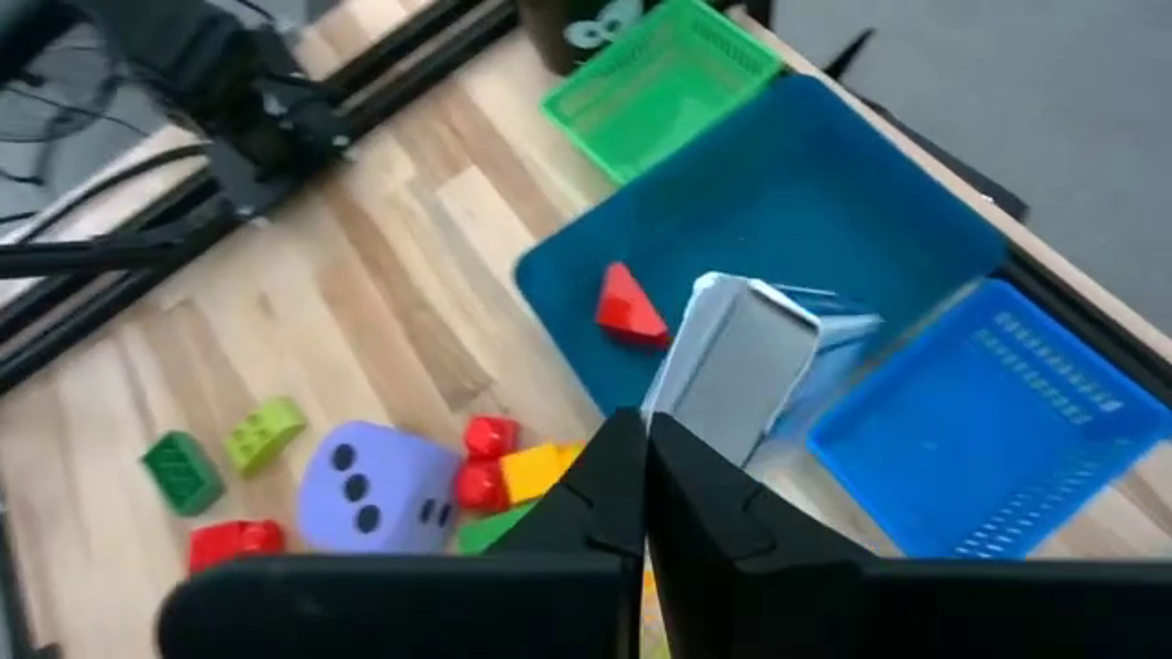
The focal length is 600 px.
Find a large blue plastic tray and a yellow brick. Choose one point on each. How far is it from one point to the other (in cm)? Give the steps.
Large blue plastic tray: pixel (995, 421), depth ≈ 37.1 cm
Yellow brick: pixel (535, 465), depth ≈ 39.1 cm
Offset across the image ≈ 29.2 cm
Depth offset = 39.1 - 37.1 = 2.0 cm
Straight-line distance = √(offset across the image² + depth offset²) = √(29.2² + 2.0²) = 29.3 cm
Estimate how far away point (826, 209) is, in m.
0.444
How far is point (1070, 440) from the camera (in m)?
0.357
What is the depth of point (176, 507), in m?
0.447
